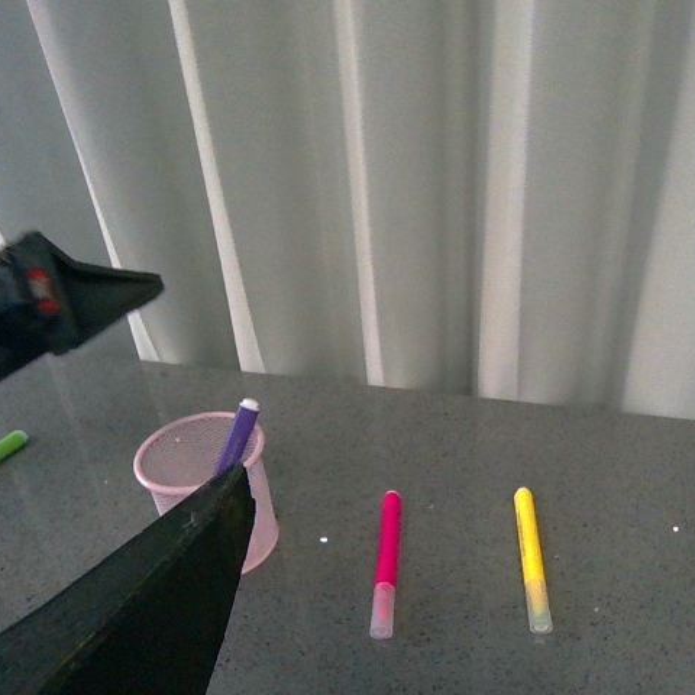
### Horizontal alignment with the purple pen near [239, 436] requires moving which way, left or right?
left

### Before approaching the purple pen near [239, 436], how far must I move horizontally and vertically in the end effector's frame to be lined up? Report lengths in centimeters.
left: 14.1 cm, then down: 17.7 cm

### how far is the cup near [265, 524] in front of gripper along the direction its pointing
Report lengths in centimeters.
approx. 24.5 cm

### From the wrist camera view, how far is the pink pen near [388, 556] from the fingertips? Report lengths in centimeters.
approx. 36.9 cm

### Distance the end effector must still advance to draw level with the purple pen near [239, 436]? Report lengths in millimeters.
approx. 237 mm

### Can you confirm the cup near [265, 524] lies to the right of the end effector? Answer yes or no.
no

